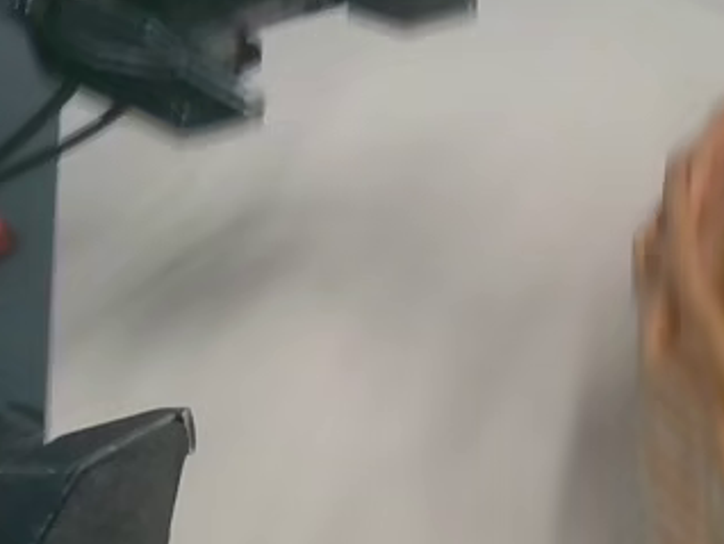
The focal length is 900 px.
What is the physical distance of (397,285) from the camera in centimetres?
36.3

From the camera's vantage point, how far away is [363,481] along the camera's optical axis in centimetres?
27.9

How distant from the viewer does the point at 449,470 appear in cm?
27.3

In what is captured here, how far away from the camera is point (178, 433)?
100 mm

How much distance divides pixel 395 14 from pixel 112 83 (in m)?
0.085

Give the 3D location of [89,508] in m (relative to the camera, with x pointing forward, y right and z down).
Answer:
(0.075, -0.022, 0.020)

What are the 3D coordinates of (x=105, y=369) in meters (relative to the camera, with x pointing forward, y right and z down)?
(0.368, -0.102, 0.040)

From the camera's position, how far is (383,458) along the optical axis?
0.285m

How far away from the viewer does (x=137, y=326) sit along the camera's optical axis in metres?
0.388

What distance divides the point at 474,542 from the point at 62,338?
0.727ft

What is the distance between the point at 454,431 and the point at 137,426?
0.671 feet

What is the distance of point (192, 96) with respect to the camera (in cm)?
26.0

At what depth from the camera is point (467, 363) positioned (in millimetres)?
313

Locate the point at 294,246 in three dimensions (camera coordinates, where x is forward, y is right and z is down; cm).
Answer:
(40.8, -2.9, -1.0)

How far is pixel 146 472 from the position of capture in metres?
0.089
